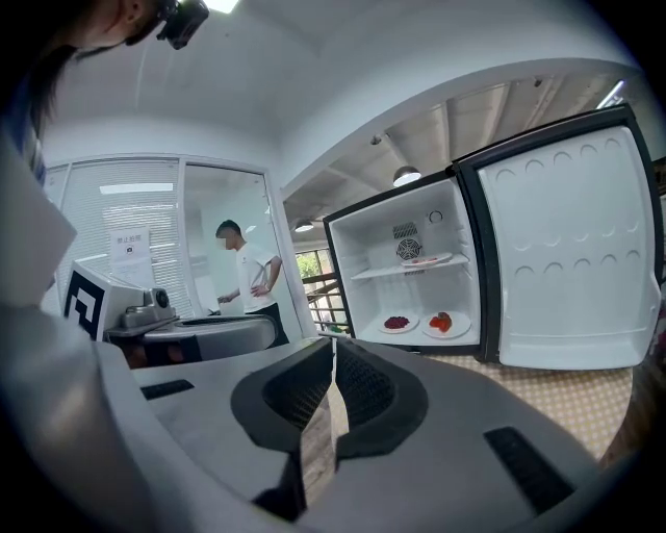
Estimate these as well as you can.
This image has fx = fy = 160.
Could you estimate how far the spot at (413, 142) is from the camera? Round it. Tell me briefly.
Maybe 2.9 meters.
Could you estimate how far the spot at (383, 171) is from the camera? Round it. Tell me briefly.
Maybe 3.9 meters.
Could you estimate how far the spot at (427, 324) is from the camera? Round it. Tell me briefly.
Maybe 0.4 meters.
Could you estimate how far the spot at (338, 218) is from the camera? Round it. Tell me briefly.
Maybe 0.5 meters.
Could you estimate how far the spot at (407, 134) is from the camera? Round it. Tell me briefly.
Maybe 2.7 meters.
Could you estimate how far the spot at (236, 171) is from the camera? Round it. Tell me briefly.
Maybe 1.5 meters.
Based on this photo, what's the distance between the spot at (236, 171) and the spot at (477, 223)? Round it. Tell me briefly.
Just about 2.1 meters.
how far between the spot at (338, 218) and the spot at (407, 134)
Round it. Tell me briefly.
Roughly 3.8 meters in a straight line.
